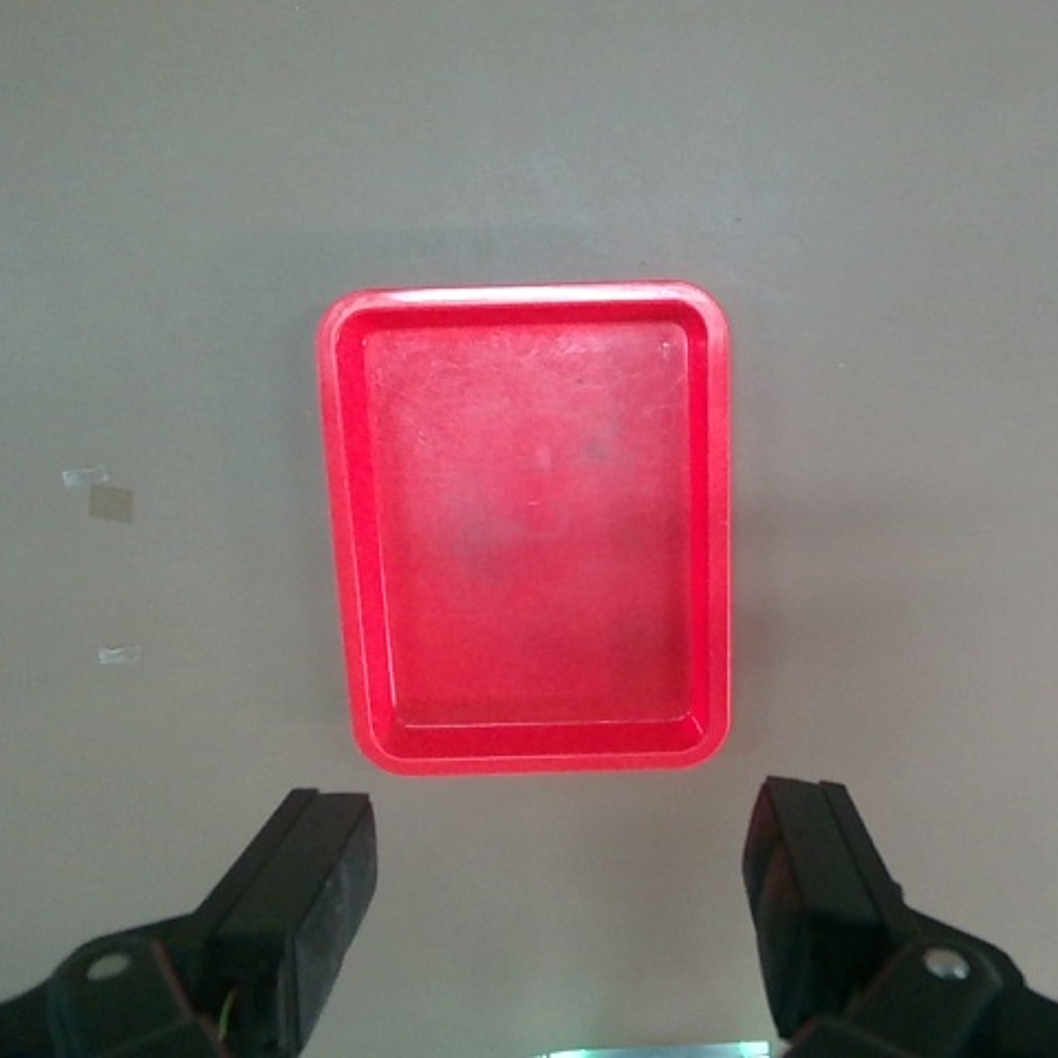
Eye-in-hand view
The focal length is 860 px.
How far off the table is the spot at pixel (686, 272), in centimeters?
0.0
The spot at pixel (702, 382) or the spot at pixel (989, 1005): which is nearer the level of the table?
spot at pixel (702, 382)
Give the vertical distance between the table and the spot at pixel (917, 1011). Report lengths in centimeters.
45.8
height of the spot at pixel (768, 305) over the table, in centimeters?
0.0
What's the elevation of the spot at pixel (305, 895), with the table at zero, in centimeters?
41.9
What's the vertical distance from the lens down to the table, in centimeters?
58.5
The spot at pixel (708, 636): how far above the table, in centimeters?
2.3
